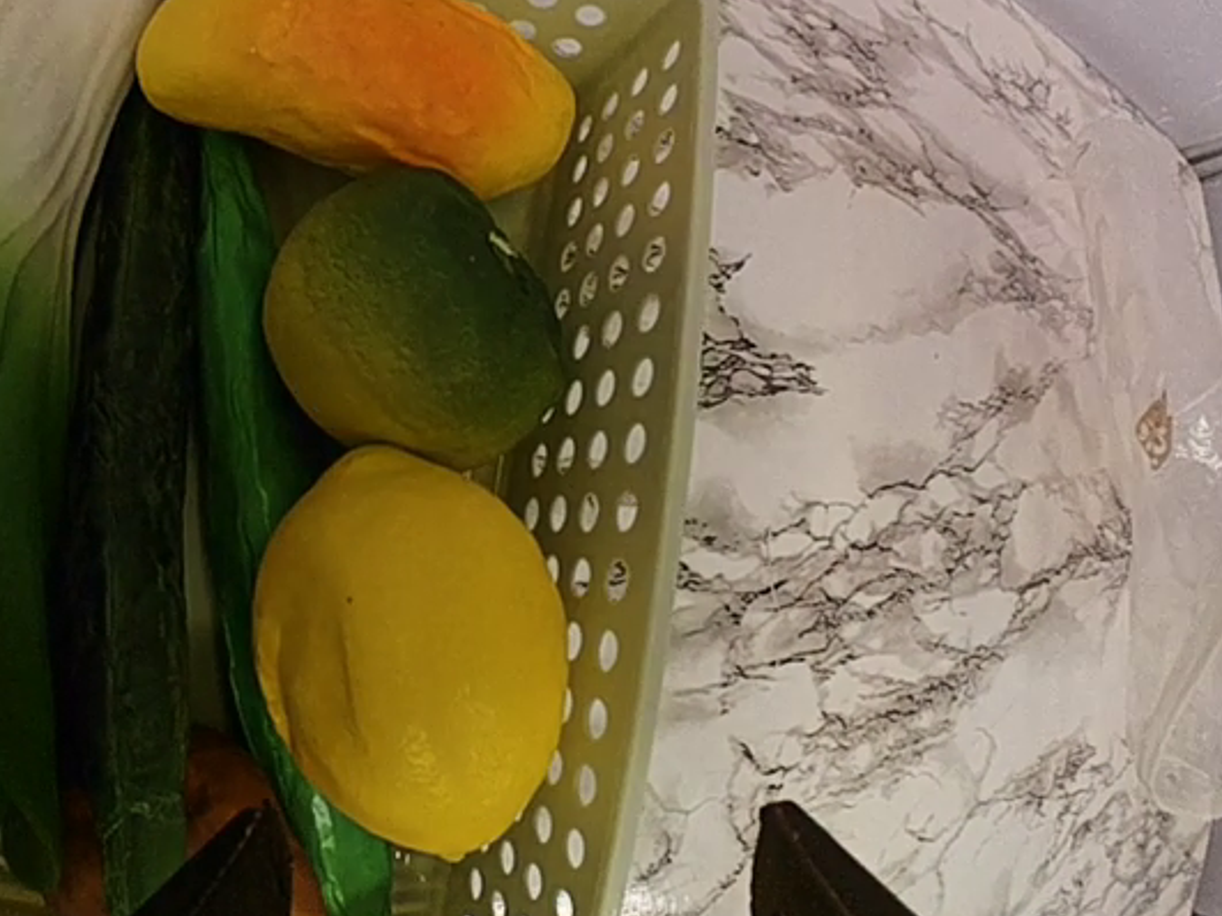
To push the lemon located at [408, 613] out of the shot without it ever being centred, should the camera turn right or left?
Answer: right
Would panning the wrist camera slightly right bring the lemon nearer the image centre?
Answer: no
